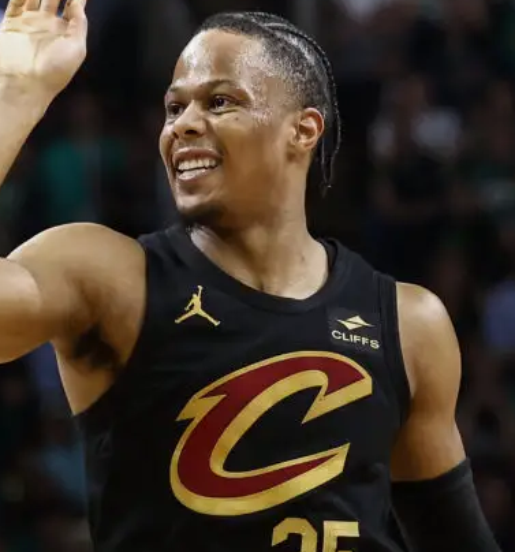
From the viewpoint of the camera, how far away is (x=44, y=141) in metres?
18.0

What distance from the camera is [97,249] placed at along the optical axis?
607 centimetres

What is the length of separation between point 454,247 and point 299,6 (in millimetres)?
2755

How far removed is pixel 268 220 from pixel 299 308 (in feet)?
0.84

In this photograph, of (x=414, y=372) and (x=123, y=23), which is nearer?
(x=414, y=372)

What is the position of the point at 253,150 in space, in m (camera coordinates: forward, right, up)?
(6.35, -0.01, 0.23)

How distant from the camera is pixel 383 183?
17500 mm

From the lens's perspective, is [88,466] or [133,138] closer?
[88,466]

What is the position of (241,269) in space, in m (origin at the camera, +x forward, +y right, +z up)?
(6.45, -0.03, 0.01)

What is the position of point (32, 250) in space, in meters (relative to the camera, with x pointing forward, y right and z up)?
(5.93, -0.38, 0.04)

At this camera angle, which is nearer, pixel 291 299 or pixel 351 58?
pixel 291 299

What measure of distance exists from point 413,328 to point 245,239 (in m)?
0.37

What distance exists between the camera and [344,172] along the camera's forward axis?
18.4m

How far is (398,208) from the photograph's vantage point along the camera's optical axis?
17.2 metres

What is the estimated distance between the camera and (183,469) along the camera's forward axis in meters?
6.00

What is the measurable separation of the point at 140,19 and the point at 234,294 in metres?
11.0

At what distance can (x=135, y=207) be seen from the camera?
17.4 m

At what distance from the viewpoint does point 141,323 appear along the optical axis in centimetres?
608

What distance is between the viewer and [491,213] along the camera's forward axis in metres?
17.7

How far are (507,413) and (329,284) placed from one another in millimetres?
9874

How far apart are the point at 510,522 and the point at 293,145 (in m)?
9.14
